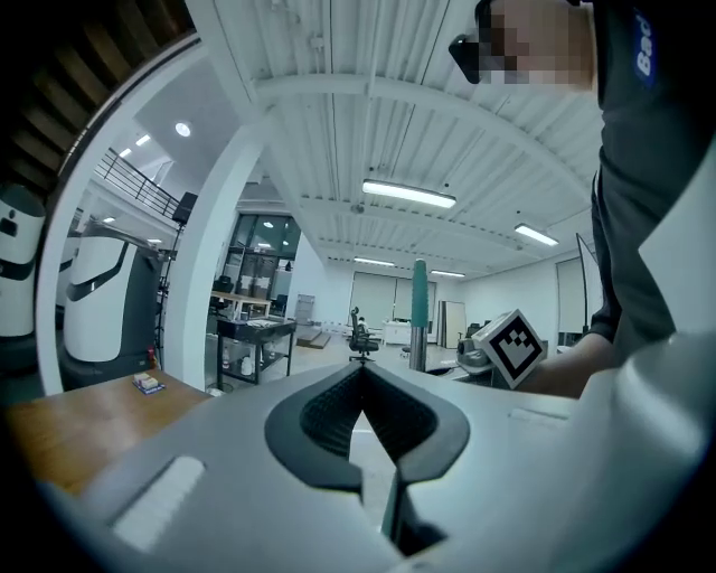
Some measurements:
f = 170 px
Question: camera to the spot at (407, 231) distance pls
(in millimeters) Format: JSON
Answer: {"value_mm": 3417}

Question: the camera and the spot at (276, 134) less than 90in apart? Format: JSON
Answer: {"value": true}

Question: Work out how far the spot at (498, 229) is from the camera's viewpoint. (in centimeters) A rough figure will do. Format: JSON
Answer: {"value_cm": 268}

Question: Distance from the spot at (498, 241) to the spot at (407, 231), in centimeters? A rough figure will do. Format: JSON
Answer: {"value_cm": 190}

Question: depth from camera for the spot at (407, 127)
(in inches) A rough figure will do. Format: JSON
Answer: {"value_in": 50}

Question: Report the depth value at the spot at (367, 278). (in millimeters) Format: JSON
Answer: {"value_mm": 5569}

